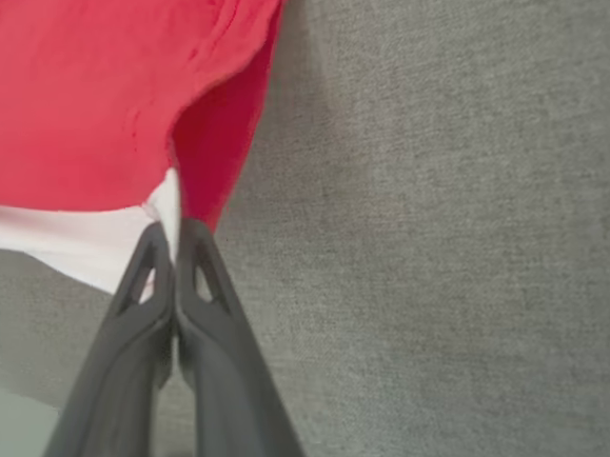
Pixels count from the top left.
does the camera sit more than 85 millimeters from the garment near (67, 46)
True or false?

true

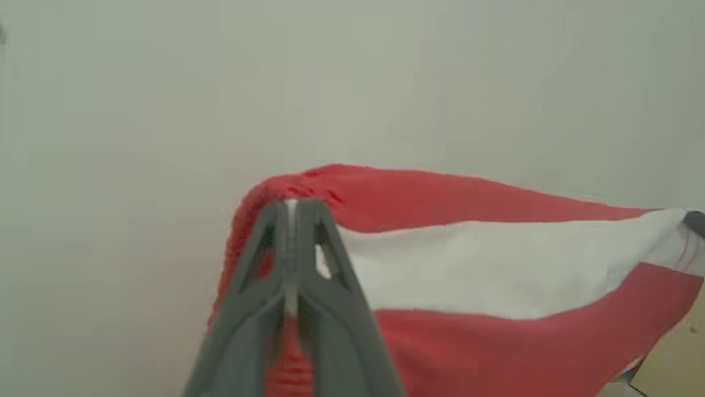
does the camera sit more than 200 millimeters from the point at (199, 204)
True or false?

true

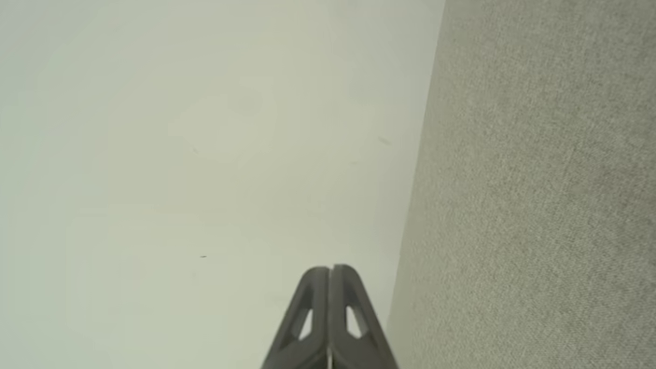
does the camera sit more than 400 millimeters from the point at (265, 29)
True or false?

true

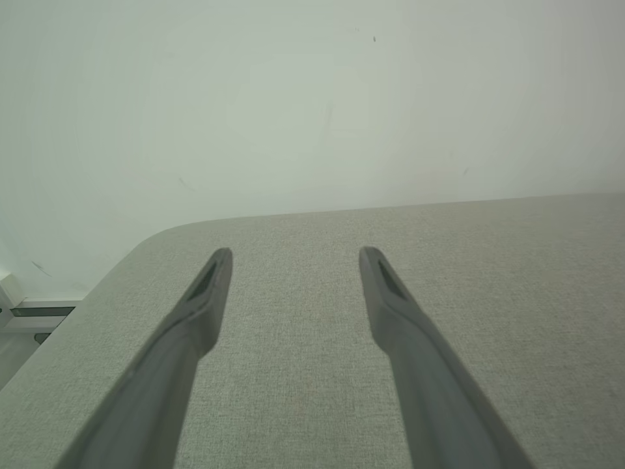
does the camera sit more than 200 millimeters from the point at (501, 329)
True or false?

true

